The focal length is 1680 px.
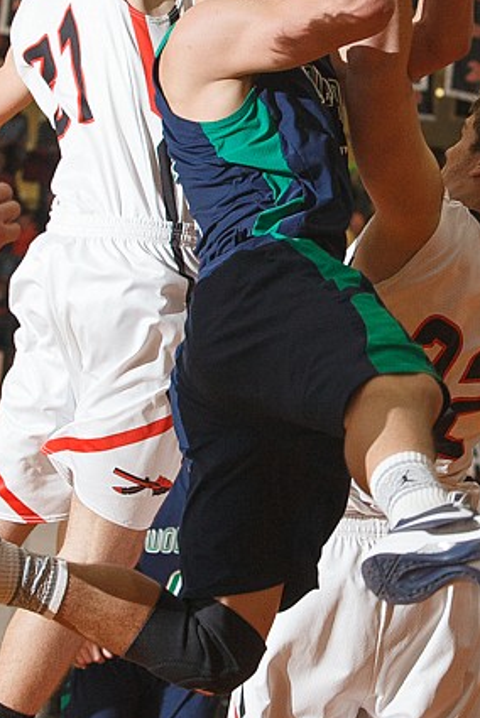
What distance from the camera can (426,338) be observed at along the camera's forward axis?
406 centimetres

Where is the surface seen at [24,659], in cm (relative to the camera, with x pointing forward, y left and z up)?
(436, 56, -78)

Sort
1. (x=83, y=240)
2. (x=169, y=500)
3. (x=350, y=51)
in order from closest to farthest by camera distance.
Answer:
1. (x=350, y=51)
2. (x=83, y=240)
3. (x=169, y=500)

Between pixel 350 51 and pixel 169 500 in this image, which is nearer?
pixel 350 51

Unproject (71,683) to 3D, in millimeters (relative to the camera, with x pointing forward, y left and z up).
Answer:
(6147, 614, -1184)

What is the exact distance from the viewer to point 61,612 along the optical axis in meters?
3.62

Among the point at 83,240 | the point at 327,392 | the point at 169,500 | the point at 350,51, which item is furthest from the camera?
the point at 169,500

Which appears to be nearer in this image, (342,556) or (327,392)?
(327,392)

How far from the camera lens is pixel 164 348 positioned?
4.47 m

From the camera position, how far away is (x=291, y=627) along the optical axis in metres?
4.08

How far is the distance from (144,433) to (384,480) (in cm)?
136

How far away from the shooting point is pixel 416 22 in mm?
4227

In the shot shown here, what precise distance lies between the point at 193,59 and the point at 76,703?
3.10 meters

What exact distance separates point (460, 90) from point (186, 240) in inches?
476

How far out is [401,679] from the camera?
13.4 feet

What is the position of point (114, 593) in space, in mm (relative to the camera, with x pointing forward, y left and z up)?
(3677, 275, -514)

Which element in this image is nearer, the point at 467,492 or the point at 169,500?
the point at 467,492

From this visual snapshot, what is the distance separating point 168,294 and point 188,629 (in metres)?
1.16

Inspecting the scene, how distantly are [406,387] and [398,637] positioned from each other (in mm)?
1035

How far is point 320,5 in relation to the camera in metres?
3.38

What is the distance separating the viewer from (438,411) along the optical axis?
3.30 meters

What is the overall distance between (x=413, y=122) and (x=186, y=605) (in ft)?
3.90

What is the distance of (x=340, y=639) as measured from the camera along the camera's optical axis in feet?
13.3
